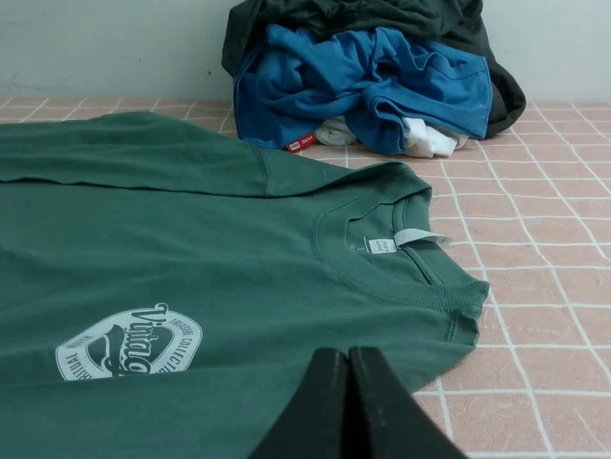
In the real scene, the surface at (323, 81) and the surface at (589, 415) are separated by 14.8 inches, point to point.
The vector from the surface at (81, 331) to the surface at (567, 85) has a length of 25.6 inches.
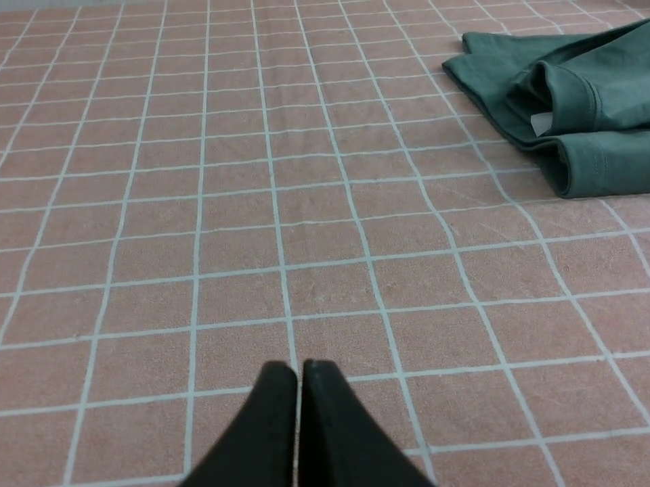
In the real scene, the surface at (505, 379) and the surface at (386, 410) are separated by 2.2 inches, point to point.
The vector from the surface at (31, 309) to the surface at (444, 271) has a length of 8.7 inches.
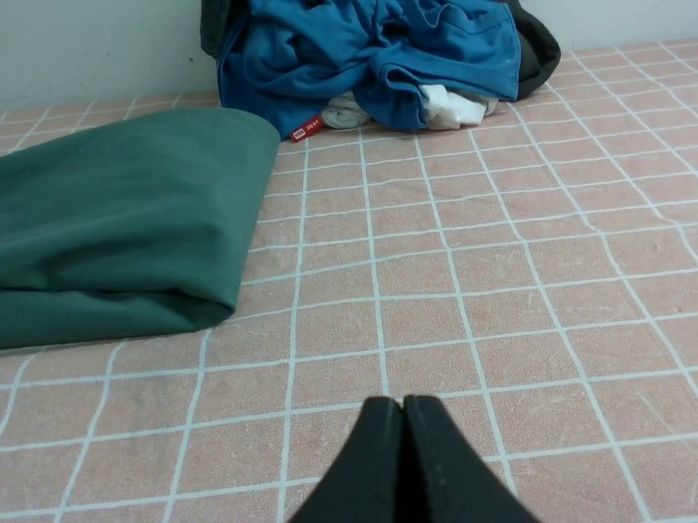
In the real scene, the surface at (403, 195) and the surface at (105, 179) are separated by 8.2 inches, point to point.
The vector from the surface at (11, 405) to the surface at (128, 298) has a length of 3.2 inches.
